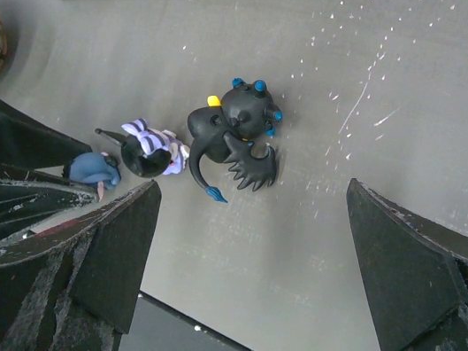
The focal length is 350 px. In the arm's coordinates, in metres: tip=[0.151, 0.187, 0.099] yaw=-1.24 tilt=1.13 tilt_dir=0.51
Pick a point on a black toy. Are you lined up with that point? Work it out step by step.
Black toy: at (225, 127)
Spot straight below the gripper: (302, 200)
Offset right in the picture ≈ -0.042 m
Offset up in the picture ≈ 0.046 m
Picture right, in the arm's axes = (cos(yaw), sin(yaw)) = (cos(-1.24), sin(-1.24)) = (0.325, -0.946)
Picture up, in the arm's axes = (-sin(yaw), cos(yaw)) = (0.946, 0.325)
Move = offset right × picture right + offset up × picture up = -0.042 × (0.325, -0.946) + 0.046 × (0.946, 0.325) = (0.030, 0.055) m
New position = tip + move = (0.151, 0.187) + (0.030, 0.055) = (0.181, 0.242) m
Length of the move = √(0.030² + 0.055²) = 0.063 m
Lined up (within 0.02 m)? 0.063 ≥ 0.02, so no
